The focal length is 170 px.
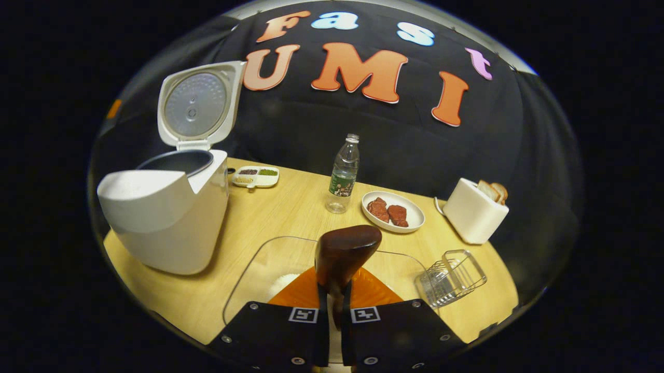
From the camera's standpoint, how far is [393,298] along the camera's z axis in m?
0.074

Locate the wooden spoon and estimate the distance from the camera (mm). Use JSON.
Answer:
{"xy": [345, 250], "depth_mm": 70}

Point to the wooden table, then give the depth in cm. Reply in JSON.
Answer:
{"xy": [290, 212], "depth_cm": 39.9}

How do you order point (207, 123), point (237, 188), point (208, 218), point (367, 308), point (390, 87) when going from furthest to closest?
point (390, 87), point (237, 188), point (207, 123), point (208, 218), point (367, 308)

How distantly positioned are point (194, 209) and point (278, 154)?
25.01 inches

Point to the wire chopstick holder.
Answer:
[452,277]

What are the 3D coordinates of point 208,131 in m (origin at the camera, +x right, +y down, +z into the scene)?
(-0.283, -0.154, 0.277)

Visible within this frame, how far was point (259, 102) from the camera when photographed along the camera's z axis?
619mm

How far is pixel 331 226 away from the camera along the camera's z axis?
0.379 metres

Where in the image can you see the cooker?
(166,228)

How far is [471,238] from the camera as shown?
343mm

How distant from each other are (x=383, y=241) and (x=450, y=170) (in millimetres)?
591

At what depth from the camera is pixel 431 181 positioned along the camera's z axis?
695 millimetres

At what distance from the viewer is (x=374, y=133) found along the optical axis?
0.623m

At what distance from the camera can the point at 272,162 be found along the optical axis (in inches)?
30.10

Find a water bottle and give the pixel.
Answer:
[342, 173]

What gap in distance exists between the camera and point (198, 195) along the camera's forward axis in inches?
6.15

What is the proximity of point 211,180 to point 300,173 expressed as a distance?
1.532 feet

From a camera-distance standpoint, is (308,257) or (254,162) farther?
(254,162)

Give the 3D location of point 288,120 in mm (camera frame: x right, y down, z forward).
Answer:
(-193, -347, 647)

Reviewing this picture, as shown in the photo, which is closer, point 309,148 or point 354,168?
point 354,168

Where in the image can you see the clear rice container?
(270, 269)

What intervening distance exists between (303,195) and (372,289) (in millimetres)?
426
